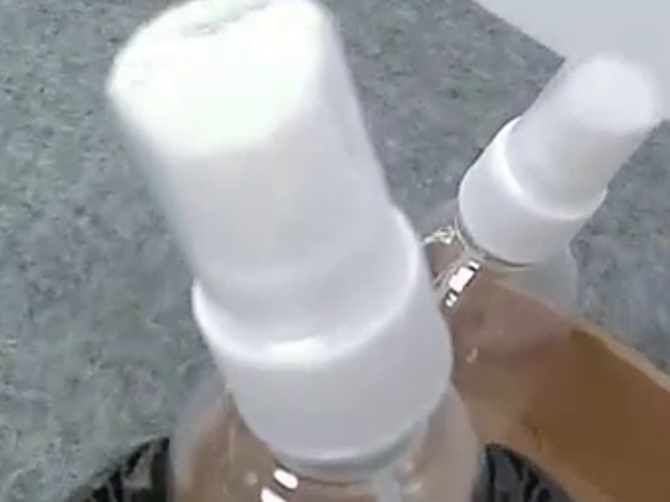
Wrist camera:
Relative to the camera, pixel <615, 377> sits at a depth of twenty-three centimetres.
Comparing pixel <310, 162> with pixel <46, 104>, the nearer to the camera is pixel <310, 162>.
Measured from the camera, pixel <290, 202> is seven centimetres away.
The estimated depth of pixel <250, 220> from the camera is seven centimetres.
